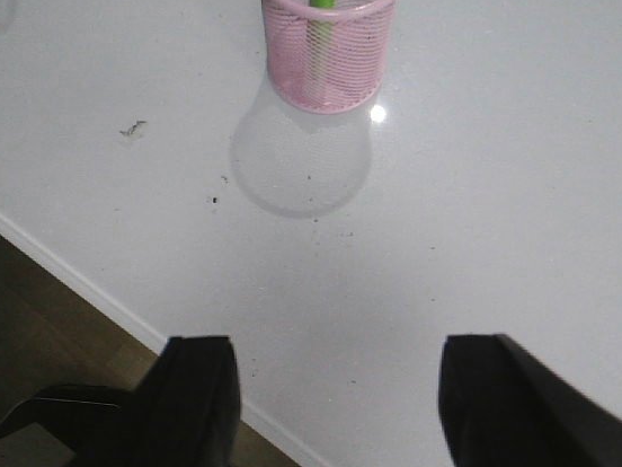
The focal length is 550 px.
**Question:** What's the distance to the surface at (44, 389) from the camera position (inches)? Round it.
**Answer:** Its depth is about 41 in.

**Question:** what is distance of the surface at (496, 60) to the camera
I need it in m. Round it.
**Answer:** About 0.40 m.

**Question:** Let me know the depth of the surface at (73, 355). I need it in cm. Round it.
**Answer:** I'd estimate 109 cm.

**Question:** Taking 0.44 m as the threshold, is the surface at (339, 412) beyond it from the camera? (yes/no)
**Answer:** No

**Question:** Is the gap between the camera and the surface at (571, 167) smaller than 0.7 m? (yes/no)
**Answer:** Yes

